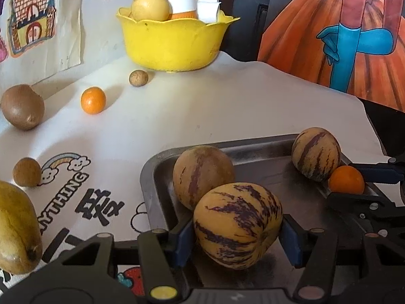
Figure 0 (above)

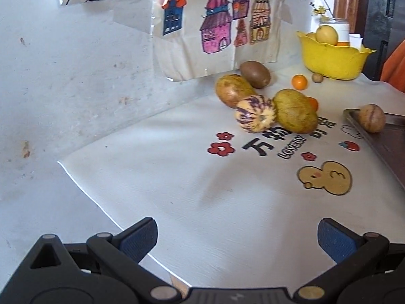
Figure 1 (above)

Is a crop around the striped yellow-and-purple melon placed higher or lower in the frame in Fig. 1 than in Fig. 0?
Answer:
higher
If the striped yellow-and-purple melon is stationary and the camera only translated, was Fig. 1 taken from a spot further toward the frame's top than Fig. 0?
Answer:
no
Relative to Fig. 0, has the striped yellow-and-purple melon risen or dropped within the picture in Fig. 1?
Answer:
risen
